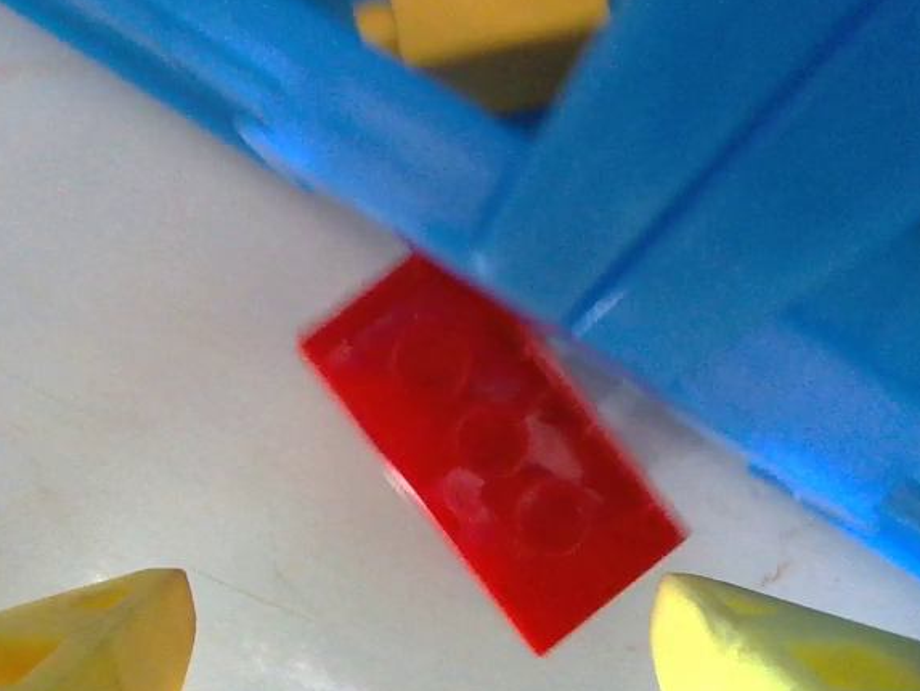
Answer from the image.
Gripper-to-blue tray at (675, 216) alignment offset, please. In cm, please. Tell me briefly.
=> Move the gripper 2.1 centimeters right and 6.0 centimeters up.
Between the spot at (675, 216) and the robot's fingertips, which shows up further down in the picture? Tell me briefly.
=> In the picture, the robot's fingertips appear further down.
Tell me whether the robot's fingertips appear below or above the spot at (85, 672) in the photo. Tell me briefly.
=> The robot's fingertips appear above the spot at (85, 672) in the photo.
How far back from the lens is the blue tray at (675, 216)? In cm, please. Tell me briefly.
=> Depth: 5.3 centimeters.
